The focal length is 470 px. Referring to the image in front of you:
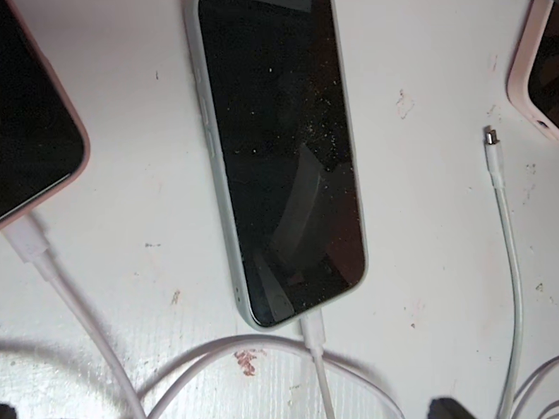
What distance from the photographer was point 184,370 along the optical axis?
212 mm

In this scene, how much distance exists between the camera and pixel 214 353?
0.219m

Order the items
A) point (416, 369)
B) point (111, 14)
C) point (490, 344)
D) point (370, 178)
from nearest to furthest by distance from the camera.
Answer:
point (111, 14)
point (370, 178)
point (416, 369)
point (490, 344)

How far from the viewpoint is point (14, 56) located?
14.9 cm

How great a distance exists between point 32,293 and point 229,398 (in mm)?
104

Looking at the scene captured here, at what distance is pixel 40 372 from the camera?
17.9 centimetres

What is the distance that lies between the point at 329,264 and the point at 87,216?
119 mm

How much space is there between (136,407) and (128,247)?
0.191ft

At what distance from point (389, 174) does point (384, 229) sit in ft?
0.094

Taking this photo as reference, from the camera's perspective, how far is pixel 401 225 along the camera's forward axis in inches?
11.14

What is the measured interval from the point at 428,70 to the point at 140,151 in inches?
6.95

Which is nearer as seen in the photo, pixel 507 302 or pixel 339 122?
pixel 339 122

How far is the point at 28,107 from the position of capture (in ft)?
0.507

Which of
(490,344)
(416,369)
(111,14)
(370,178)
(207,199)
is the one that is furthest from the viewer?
(490,344)

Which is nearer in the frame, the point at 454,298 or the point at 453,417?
the point at 453,417

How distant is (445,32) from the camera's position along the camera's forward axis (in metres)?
0.284

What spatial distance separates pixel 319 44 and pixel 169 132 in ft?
0.268

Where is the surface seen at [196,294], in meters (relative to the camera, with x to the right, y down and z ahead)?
(-0.038, 0.035, 0.215)

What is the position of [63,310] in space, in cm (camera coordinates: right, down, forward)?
(-8.5, 3.6, 18.1)

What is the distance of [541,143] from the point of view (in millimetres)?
350

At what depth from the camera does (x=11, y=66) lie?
0.490 ft

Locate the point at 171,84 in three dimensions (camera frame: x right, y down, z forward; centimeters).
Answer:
(-4.6, -5.0, 19.3)

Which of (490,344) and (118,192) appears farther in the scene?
(490,344)
